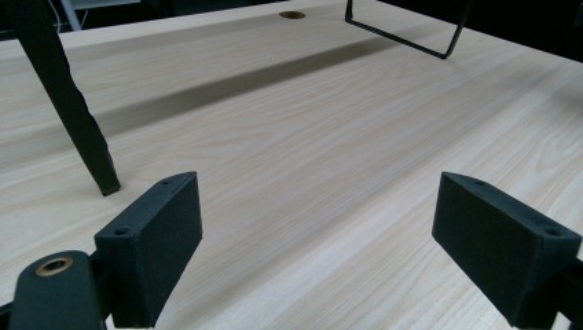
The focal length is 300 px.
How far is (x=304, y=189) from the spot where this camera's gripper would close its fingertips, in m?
0.13

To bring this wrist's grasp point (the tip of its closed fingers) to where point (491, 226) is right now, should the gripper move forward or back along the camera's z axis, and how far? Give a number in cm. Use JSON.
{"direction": "back", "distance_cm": 3.7}

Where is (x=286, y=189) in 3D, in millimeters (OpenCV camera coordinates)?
(-4, 19, 245)

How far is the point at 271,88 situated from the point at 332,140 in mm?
111

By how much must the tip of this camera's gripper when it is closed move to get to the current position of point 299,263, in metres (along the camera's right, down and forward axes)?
(-0.005, 0.058, 0.086)

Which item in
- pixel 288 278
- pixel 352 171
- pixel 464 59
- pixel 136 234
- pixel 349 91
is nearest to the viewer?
pixel 136 234

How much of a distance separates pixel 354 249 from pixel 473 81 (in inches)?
12.99

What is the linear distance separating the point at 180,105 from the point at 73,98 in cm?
15.2

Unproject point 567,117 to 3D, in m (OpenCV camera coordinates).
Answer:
(0.328, -0.057, 0.353)

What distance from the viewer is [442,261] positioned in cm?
20.6

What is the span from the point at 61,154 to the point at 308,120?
0.23 metres

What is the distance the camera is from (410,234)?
221 mm

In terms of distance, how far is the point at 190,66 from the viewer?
0.38 meters

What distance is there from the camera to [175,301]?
176mm

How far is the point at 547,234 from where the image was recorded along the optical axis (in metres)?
0.06

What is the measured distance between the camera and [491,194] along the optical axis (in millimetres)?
81

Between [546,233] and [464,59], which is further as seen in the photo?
[464,59]

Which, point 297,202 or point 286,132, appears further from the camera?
point 286,132

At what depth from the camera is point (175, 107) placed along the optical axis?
0.31 m

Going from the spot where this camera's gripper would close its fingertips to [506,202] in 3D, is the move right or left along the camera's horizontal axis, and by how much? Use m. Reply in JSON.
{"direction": "right", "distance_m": 0.046}

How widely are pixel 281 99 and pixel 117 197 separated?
19.2 cm

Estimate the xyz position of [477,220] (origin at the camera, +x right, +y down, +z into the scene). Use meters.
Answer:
(0.051, 0.015, 0.082)

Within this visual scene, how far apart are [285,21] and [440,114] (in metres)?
0.32

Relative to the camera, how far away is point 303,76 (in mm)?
379

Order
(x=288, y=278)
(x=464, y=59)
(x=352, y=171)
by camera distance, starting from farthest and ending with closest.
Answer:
(x=464, y=59), (x=352, y=171), (x=288, y=278)

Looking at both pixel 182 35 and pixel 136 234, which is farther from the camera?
pixel 182 35

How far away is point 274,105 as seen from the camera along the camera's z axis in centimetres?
33.0
